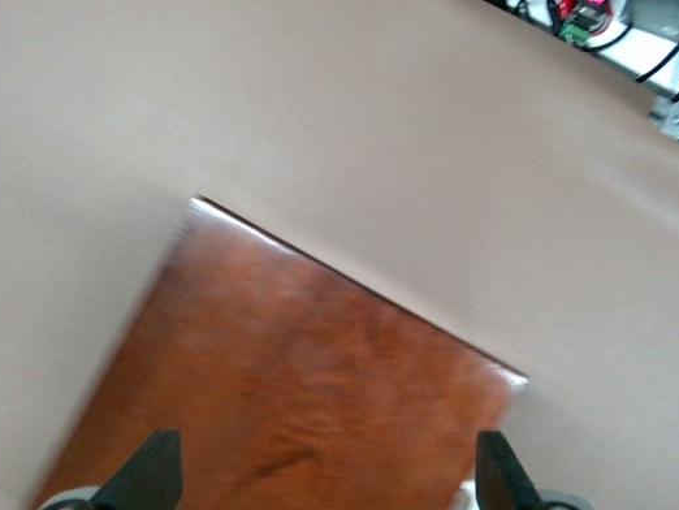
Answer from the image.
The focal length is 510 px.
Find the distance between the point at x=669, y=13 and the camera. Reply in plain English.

The distance between the lens and the point at x=669, y=13 is 517 millimeters.

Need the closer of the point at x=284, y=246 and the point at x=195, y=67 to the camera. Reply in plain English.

Comparing the point at x=284, y=246 and the point at x=195, y=67, the smaller distance from the camera belongs to the point at x=284, y=246.

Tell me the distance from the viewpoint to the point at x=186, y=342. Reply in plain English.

The point at x=186, y=342 has a depth from the camera of 350 millimeters.

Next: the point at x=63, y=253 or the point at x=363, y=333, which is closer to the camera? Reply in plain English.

Of the point at x=63, y=253 and the point at x=363, y=333, nearest the camera position is the point at x=363, y=333.

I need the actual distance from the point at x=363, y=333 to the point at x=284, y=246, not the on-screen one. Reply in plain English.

Taking depth into account, the point at x=363, y=333 and the point at x=284, y=246 are 81 millimeters apart.

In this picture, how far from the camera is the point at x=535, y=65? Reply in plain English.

From the lens, the point at x=535, y=65 is about 557 millimeters away.

